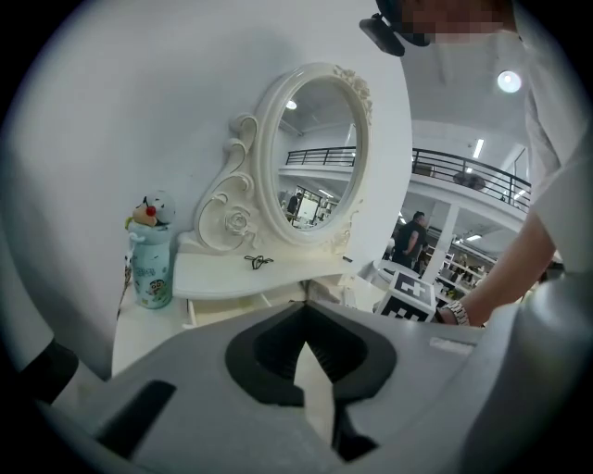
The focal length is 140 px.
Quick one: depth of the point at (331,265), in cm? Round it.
56cm
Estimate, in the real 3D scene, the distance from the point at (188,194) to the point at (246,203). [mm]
136mm
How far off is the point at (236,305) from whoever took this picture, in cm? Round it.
28cm
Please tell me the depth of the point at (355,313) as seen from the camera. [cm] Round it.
8cm
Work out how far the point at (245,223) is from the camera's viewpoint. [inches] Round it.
12in
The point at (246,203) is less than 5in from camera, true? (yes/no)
no
